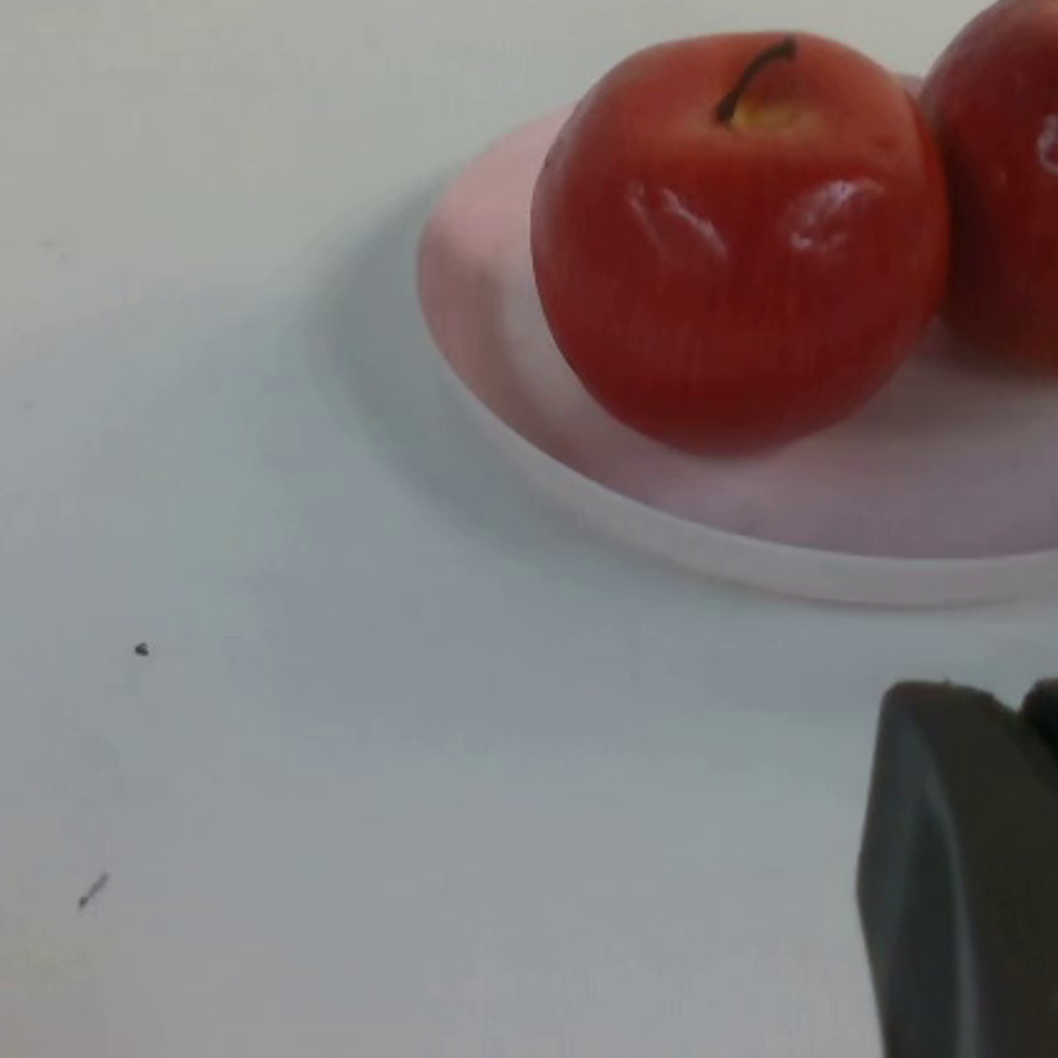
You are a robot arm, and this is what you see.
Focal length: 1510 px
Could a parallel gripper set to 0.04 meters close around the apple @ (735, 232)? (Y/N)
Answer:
N
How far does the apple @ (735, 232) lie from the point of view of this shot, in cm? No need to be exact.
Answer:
26
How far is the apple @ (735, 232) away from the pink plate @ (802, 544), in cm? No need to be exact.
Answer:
7
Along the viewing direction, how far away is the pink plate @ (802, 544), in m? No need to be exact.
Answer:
0.30
